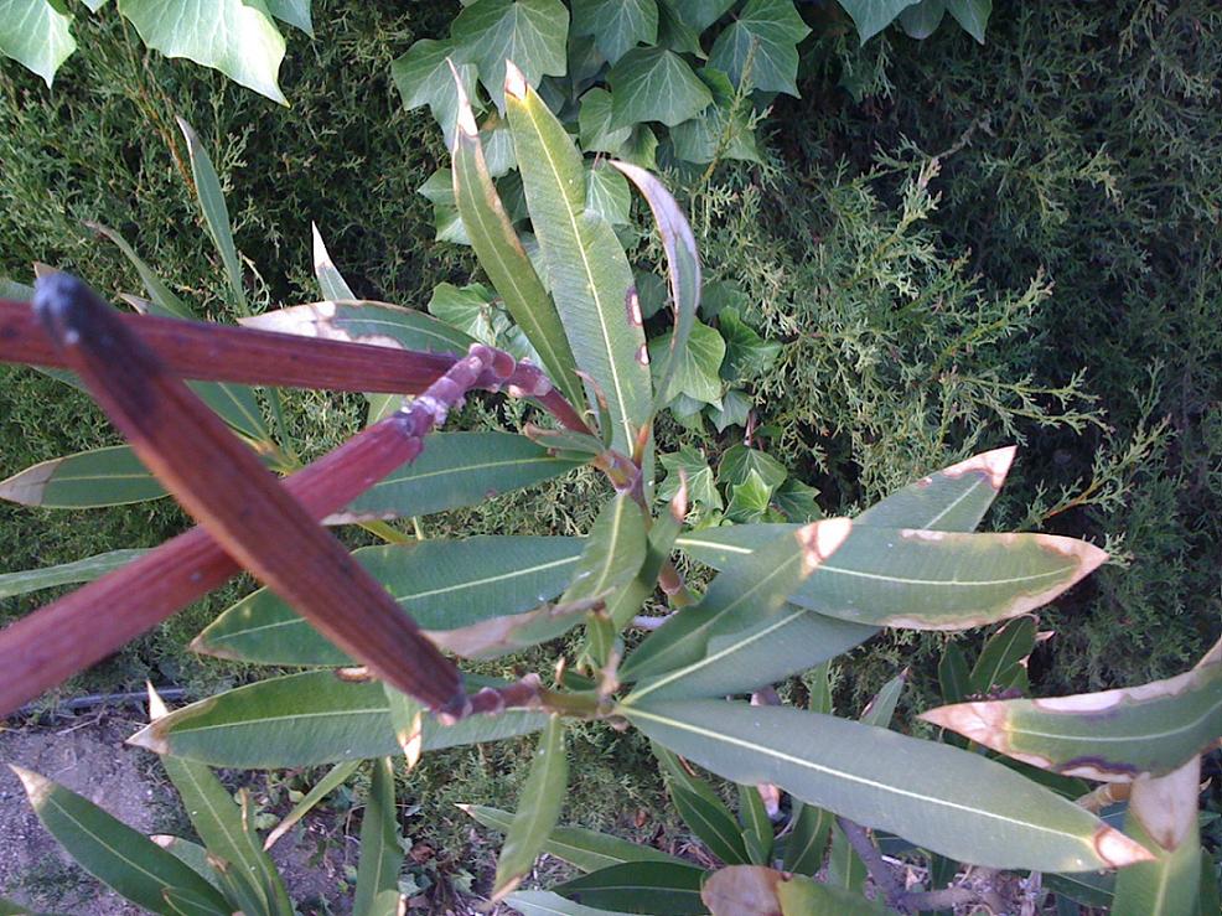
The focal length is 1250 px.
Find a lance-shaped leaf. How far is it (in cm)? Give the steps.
Pixel: (891, 782)
Opposite edges: (620, 708), (1148, 857)
Apparent size = √((1148 - 620)² + (857 - 708)²) = 549 px
True size ≈ 13.5 cm
Distance from the camera = focal length × true size / apparent size = 1250 × 13.5 / 549 = 30.7 cm
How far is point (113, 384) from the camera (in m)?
0.196
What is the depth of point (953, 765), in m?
0.307
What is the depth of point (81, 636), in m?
0.209
